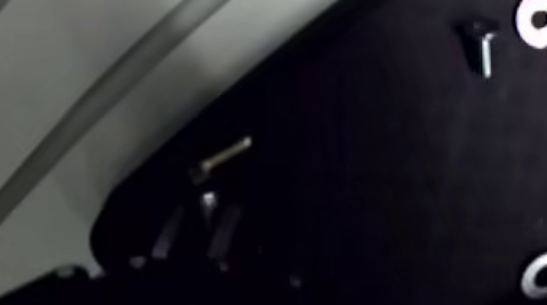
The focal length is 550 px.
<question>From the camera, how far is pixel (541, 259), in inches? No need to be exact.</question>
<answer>7 in</answer>
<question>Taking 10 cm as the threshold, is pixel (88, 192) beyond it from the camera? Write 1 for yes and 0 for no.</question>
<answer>1</answer>
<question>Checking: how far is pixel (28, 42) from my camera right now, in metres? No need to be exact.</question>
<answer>0.16 m</answer>
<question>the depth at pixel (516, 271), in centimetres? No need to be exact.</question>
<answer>19 cm</answer>
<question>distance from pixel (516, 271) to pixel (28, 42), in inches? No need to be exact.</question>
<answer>8 in</answer>
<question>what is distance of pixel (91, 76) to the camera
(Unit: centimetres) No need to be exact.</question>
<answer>17 cm</answer>
